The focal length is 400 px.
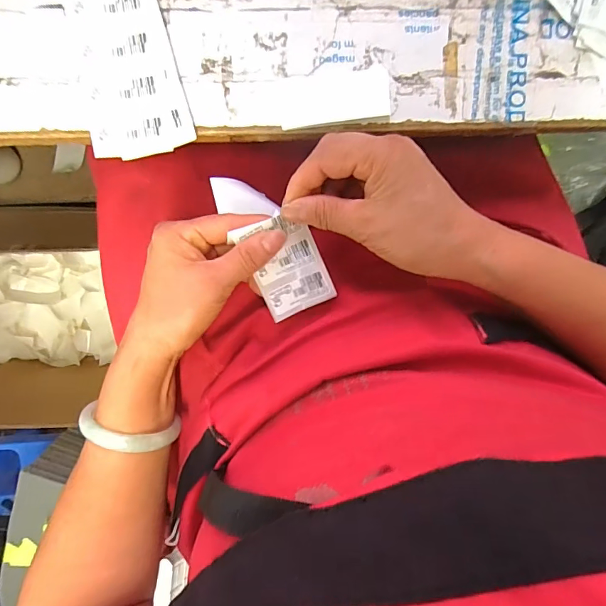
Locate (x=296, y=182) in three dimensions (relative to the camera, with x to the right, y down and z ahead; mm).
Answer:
(-4, -79, 266)

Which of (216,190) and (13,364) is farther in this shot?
(13,364)

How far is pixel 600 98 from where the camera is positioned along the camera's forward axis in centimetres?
30.3

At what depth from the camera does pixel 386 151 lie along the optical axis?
0.768ft

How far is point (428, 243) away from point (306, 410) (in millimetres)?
128

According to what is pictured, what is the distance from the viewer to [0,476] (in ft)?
3.171

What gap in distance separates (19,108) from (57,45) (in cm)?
4.8

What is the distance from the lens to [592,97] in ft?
0.995

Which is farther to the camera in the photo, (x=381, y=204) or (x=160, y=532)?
(x=160, y=532)

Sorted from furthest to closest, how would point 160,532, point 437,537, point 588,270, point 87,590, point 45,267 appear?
point 45,267
point 160,532
point 87,590
point 588,270
point 437,537

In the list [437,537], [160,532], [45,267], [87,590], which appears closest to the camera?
[437,537]

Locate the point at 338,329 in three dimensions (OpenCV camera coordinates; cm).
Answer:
(2.5, 1.9, 29.0)

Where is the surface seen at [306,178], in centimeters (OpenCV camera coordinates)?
(0.3, -8.0, 26.0)

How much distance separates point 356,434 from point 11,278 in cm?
100.0

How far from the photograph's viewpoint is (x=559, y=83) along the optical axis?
30.0 centimetres

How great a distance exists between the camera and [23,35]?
0.260m

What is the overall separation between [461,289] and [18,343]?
3.358ft

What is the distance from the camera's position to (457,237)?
0.762ft

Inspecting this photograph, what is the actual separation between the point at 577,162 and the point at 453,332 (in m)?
0.655

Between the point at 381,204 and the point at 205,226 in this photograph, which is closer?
the point at 381,204

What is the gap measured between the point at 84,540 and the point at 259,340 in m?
0.178

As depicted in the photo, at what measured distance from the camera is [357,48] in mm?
284

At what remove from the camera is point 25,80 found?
26.7cm
